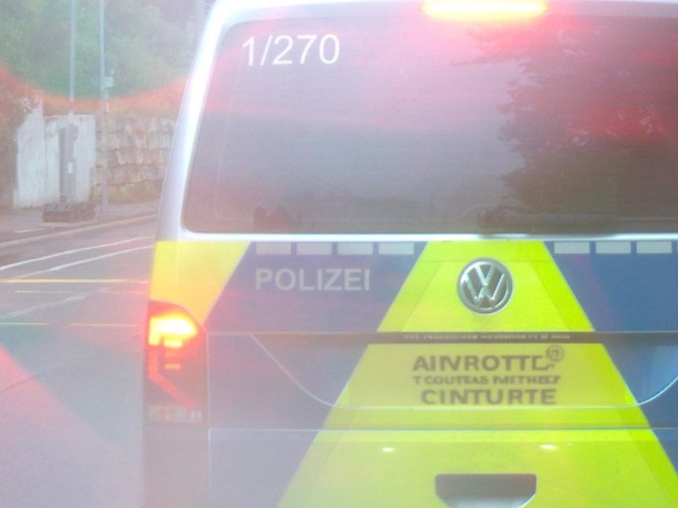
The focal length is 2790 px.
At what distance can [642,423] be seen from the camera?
6977mm

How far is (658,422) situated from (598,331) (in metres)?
0.27

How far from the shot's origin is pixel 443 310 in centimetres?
702

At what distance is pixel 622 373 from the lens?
7.00m

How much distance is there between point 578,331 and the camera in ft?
22.9

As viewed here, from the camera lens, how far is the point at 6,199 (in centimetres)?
4445

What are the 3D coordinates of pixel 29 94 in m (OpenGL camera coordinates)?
(-4.93, 2.54, -44.89)

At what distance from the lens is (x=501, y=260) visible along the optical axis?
6988 mm

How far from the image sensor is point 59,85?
46.9m

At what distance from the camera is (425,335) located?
23.0ft

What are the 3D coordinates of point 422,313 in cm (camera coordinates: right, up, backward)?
(21, -15, -700)

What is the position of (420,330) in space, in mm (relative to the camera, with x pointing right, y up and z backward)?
(204, -189, -7006)

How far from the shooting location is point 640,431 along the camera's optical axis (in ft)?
22.9
